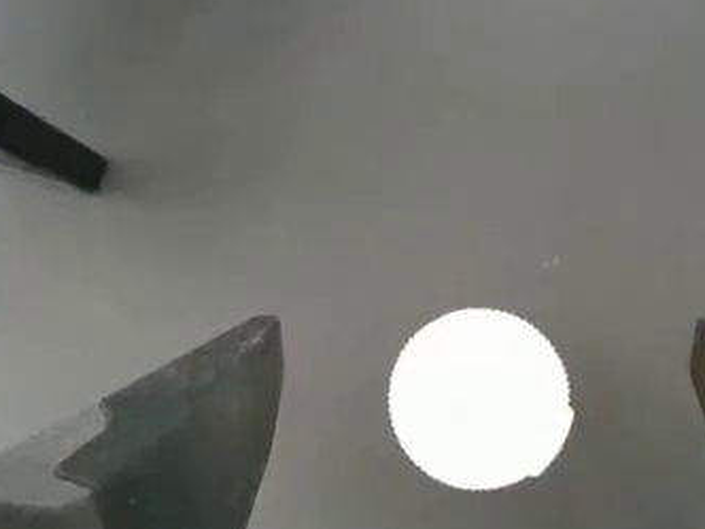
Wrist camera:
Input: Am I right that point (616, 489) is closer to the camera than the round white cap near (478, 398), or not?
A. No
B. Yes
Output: A
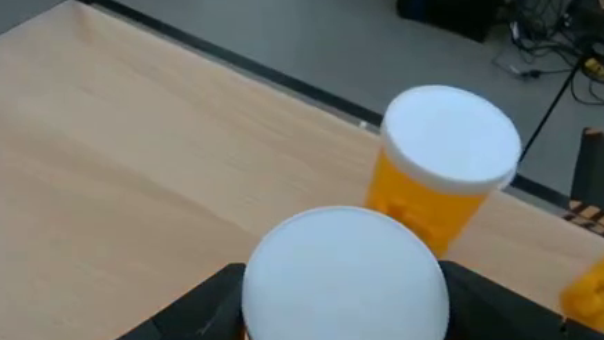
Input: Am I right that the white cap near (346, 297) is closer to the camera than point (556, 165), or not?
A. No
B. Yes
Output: B
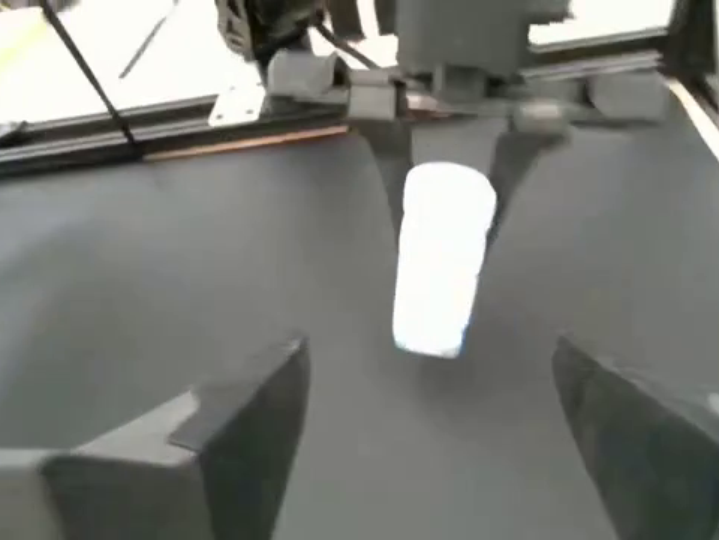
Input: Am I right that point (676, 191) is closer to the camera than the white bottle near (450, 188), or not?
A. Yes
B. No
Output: B
